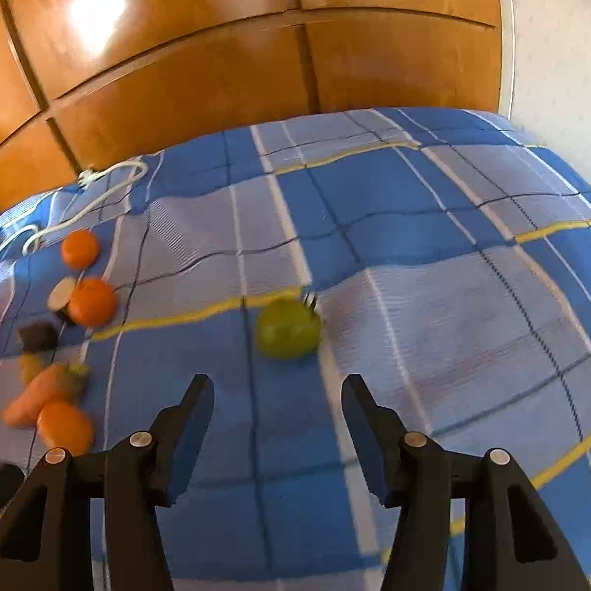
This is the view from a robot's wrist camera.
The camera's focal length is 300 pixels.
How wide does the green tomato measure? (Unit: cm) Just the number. 3.2
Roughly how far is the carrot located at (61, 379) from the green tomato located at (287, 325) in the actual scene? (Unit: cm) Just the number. 14.6
